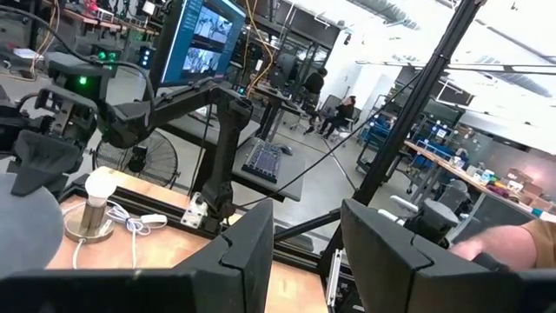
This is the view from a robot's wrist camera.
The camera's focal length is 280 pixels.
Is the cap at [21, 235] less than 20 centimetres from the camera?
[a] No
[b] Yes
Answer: a
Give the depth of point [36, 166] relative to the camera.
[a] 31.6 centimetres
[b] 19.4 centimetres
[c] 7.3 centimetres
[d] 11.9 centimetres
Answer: a
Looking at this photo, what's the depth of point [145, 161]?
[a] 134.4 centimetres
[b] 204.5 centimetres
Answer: b
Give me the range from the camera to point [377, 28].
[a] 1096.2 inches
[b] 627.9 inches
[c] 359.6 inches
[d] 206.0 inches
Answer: d
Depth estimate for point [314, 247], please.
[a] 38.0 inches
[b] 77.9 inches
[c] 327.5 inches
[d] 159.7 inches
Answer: a
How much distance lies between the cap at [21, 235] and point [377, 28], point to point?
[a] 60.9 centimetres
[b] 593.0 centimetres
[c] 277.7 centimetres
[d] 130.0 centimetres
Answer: b
